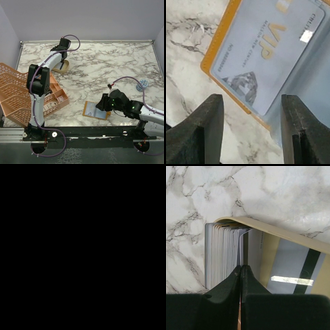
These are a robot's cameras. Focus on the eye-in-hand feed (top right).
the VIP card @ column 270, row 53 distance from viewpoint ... 8.5 inches
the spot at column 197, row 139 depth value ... 3.8 inches
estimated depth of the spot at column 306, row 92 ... 8.0 inches
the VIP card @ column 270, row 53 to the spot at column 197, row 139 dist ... 5.1 inches
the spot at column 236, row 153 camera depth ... 10.4 inches
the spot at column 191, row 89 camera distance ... 11.1 inches
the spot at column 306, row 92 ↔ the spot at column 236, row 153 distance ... 3.6 inches
